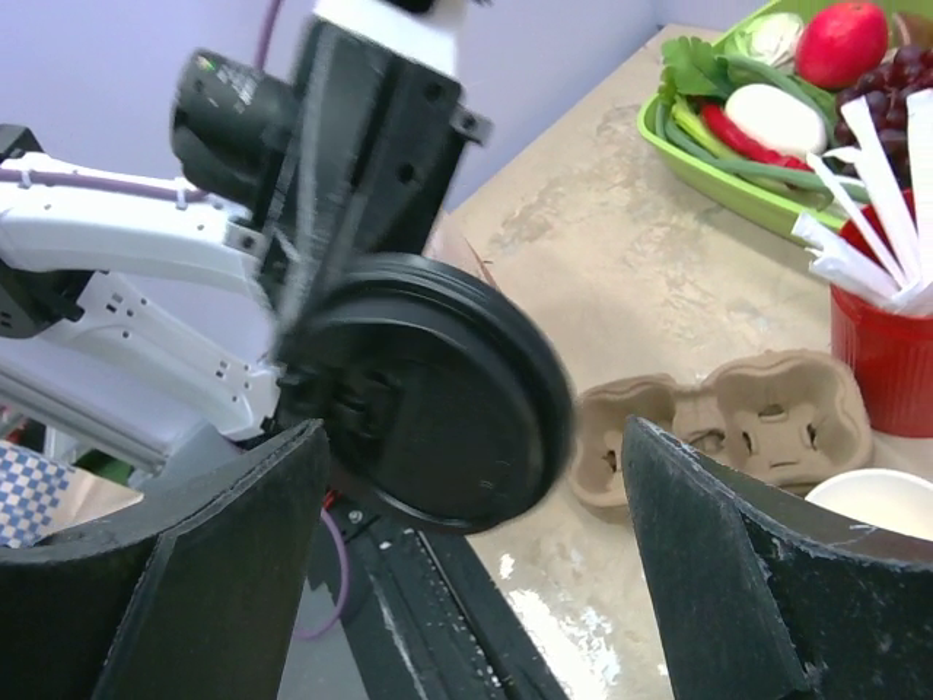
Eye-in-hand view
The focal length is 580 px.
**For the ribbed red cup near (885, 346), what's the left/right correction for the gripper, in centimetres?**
About 25.6 centimetres right.

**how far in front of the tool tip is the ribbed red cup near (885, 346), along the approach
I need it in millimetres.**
151 millimetres or so.

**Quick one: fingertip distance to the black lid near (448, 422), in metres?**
Close to 0.007 metres.

